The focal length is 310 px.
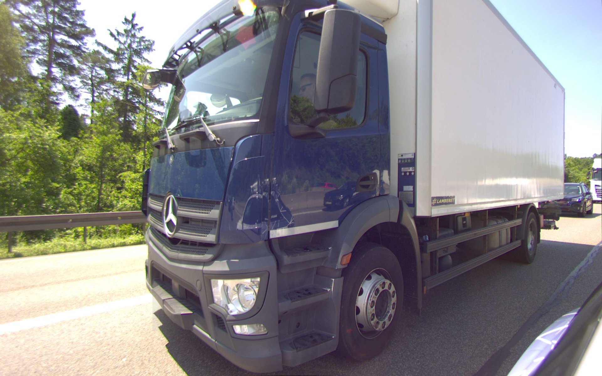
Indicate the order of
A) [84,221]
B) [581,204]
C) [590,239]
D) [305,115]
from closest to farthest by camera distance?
[305,115] < [84,221] < [590,239] < [581,204]

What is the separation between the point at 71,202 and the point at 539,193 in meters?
17.9

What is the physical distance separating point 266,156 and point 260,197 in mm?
271

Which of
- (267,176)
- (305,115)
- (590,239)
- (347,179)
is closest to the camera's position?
(267,176)

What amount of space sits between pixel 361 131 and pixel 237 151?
108cm

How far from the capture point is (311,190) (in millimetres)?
2270

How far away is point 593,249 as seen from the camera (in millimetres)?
7385

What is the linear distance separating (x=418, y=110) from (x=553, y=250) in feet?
21.3

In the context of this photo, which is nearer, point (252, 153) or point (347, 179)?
point (252, 153)

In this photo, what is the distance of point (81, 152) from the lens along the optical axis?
54.3ft

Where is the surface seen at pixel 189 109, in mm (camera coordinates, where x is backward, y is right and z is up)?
(-3754, -1291, 873)

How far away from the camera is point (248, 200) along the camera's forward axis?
6.73ft

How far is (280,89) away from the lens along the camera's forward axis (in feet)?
6.79

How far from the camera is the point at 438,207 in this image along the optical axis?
3.21m

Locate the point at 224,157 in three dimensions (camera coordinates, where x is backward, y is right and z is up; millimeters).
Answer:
(-2306, -540, 190)

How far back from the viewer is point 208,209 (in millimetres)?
2410

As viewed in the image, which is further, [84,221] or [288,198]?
[84,221]

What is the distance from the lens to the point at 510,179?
4842mm

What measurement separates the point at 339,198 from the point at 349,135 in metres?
0.51

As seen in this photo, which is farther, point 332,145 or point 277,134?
point 332,145

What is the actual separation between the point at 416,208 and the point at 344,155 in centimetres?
127

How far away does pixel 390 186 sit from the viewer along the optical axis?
3.52 metres

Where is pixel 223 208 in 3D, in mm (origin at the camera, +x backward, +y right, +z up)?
(-2318, -551, -172)
